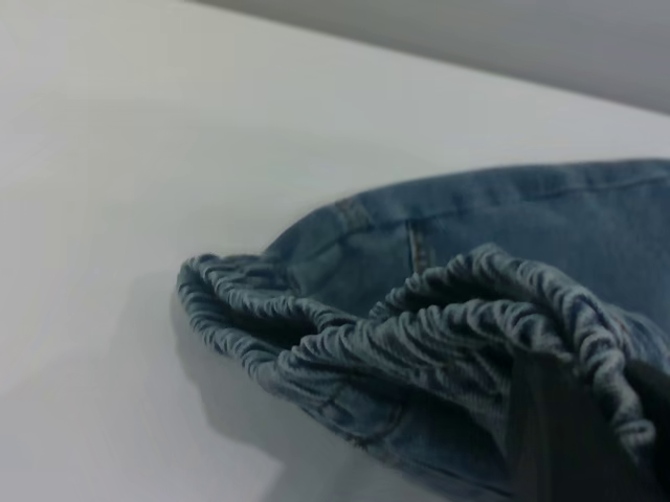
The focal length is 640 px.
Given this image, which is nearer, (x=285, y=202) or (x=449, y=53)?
(x=285, y=202)

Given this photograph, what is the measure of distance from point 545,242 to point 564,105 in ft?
0.373

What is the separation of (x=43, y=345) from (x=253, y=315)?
0.088 metres

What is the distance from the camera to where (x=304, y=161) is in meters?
0.348

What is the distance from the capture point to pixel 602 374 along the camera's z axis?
0.114 m

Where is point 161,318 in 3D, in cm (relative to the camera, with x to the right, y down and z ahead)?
(-8.0, 2.7, 28.6)

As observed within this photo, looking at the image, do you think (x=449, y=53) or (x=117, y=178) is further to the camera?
(x=449, y=53)

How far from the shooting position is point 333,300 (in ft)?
1.006

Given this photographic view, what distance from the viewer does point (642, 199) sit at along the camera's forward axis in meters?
0.393

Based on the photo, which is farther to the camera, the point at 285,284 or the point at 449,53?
the point at 449,53

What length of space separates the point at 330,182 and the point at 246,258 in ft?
0.225

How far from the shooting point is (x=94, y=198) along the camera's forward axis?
30.6cm

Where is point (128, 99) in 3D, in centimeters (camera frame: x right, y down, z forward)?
(-11.2, -8.4, 33.8)

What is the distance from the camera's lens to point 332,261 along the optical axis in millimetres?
314

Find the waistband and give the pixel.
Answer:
(419,341)

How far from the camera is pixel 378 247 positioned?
0.326 meters

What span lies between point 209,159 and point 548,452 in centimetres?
27.2

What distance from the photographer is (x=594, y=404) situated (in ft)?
0.359
